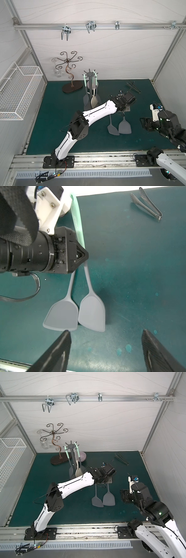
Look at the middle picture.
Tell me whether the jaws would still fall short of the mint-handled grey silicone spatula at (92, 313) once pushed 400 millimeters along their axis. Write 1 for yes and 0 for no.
0
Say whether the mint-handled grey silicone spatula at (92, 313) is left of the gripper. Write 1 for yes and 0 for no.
1
